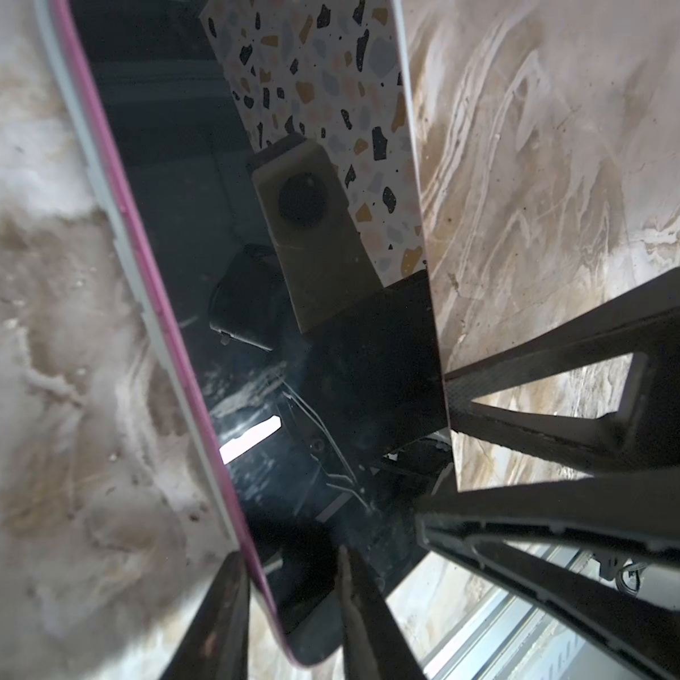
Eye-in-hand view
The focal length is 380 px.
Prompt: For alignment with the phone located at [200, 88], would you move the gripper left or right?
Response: left

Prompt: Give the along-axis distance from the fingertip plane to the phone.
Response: 3.0 centimetres

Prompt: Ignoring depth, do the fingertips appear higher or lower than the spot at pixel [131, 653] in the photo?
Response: higher

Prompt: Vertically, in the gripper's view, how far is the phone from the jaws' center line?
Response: up 9.8 centimetres

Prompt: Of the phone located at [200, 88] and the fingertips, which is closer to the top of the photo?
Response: the phone located at [200, 88]

